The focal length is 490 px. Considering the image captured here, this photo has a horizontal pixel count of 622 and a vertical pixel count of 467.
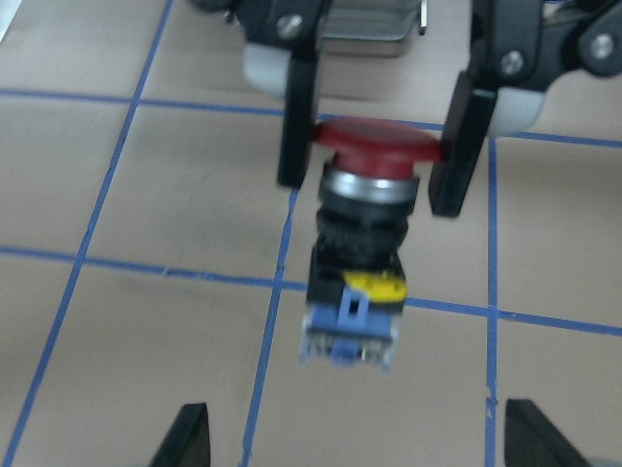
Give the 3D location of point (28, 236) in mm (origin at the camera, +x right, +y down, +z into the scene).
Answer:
(-343, 4, 600)

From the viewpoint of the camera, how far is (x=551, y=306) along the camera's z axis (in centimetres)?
53.0

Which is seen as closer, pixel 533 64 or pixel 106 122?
pixel 533 64

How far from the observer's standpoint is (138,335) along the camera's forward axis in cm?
54.2

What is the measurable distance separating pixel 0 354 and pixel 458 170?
574 millimetres

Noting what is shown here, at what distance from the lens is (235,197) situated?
1.973ft

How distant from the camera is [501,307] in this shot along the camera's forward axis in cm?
53.3

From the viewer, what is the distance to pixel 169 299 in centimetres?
55.7

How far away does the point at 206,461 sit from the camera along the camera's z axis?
0.441 ft

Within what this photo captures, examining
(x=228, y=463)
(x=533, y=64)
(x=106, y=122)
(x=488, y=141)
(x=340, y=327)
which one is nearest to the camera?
(x=533, y=64)

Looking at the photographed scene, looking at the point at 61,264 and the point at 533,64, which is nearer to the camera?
the point at 533,64

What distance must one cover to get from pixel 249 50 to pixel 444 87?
561 millimetres

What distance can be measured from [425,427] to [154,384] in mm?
286

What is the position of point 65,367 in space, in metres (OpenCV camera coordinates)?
(-0.266, 0.145, 0.534)

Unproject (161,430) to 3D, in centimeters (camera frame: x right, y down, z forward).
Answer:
(-15.3, 20.2, 50.2)

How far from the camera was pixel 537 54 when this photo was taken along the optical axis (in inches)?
5.06

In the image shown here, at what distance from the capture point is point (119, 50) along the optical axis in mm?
704

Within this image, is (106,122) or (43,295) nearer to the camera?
(43,295)

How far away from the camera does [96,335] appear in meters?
0.545

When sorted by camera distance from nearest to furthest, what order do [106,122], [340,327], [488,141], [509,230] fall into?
[340,327] < [509,230] < [488,141] < [106,122]

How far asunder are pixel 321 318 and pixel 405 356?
0.368 m

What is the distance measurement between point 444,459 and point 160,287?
354 millimetres

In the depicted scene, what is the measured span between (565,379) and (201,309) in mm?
395
